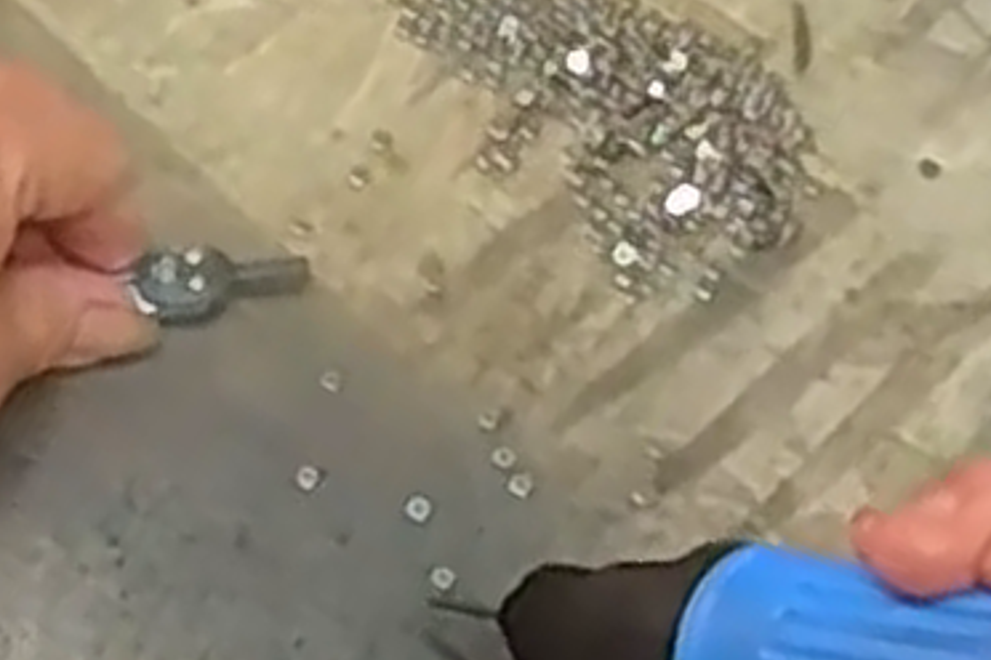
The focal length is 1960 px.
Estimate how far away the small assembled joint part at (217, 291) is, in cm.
39.2
